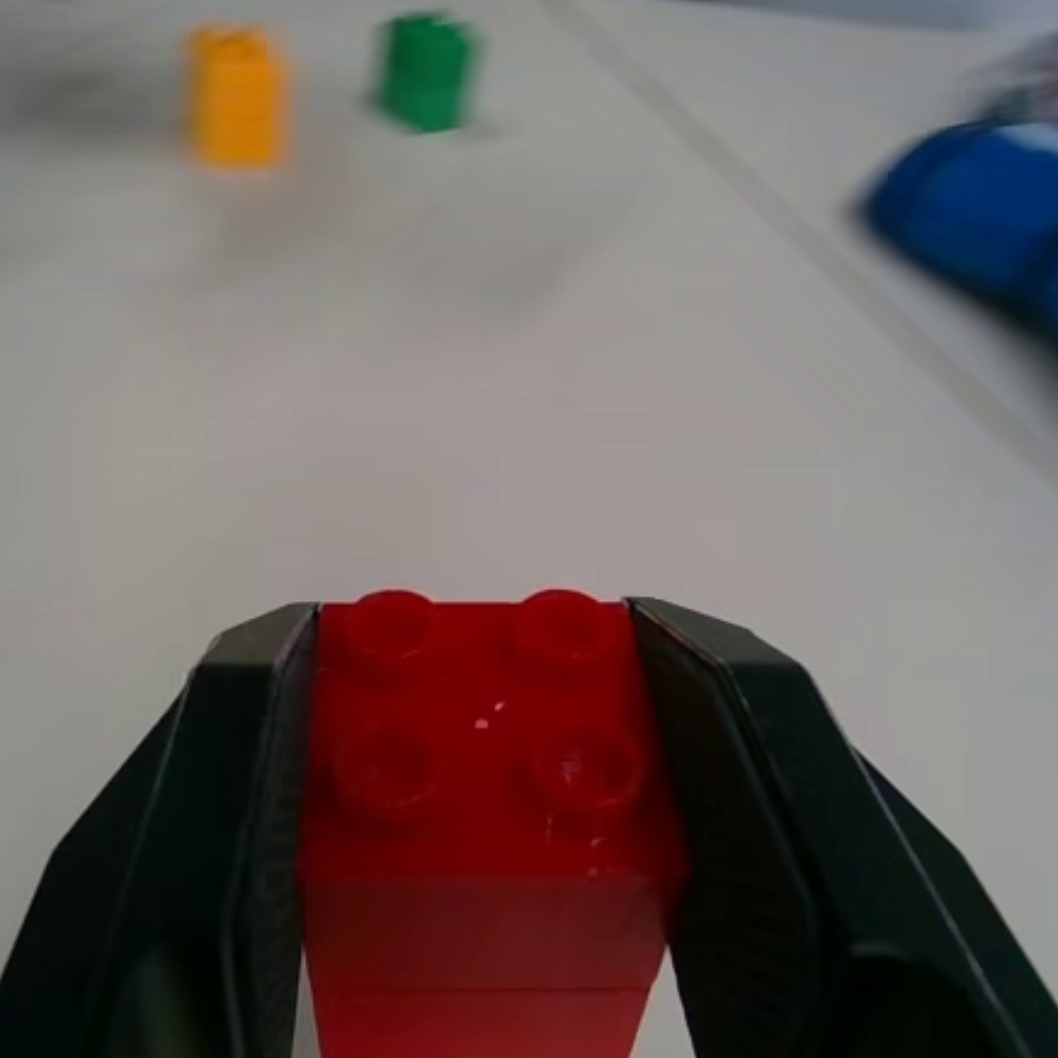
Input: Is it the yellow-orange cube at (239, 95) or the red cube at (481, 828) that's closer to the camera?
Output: red cube
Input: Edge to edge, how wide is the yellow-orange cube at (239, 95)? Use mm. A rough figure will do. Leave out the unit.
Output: 34
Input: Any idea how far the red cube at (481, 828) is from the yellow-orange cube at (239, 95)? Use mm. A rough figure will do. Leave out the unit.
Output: 322
